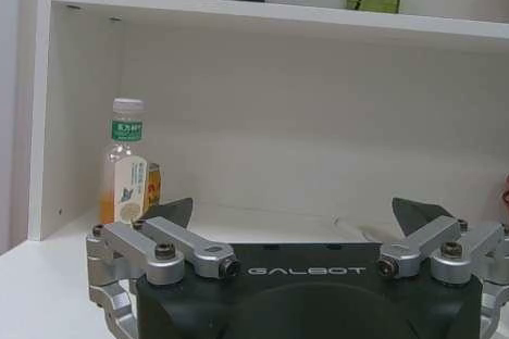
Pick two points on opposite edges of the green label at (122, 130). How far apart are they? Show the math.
Actual span ≈ 3.8 cm
Edge pixels: (112, 130), (141, 130)
Span in pixels = 141 - 112 = 29 px
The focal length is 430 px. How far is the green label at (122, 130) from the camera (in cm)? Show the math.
Depth = focal length · actual span / span in pixels = 430 · 3.8 / 29 = 56.3 cm
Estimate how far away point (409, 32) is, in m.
0.547
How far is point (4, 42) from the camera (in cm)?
79.8
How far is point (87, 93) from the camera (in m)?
0.665
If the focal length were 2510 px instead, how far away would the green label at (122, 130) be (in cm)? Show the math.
Depth = focal length · actual span / span in pixels = 2510 · 3.8 / 29 = 328.9 cm
